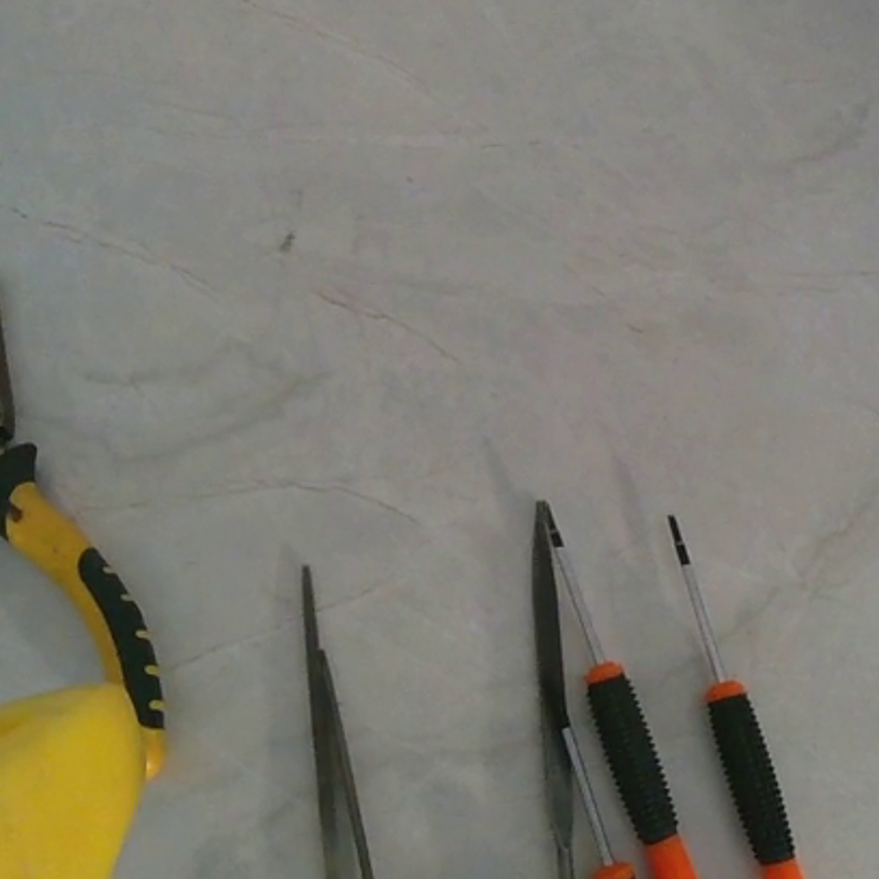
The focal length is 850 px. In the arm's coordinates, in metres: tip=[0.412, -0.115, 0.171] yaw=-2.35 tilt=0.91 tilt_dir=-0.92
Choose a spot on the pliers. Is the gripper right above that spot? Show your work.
Pliers: pixel (14, 522)
Going straight down, the gripper lands at: (465, 780)
Offset right in the image ≈ -0.123 m
Offset up in the image ≈ 0.062 m
Image right, in the arm's axes = (cos(yaw), sin(yaw)) = (cos(-2.35), sin(-2.35)) = (-0.703, -0.711)
Image up, in the arm's axes = (-sin(yaw), cos(yaw)) = (0.711, -0.703)
Move = offset right × image right + offset up × image up = -0.123 × (-0.703, -0.711) + 0.062 × (0.711, -0.703) = (0.131, 0.044) m
Goal = tip + move = (0.412, -0.115) + (0.131, 0.044) = (0.543, -0.071) m
Length of the move = √(0.131² + 0.044²) = 0.138 m
Lined up (within 0.02 m)? 0.138 ≥ 0.02, so no
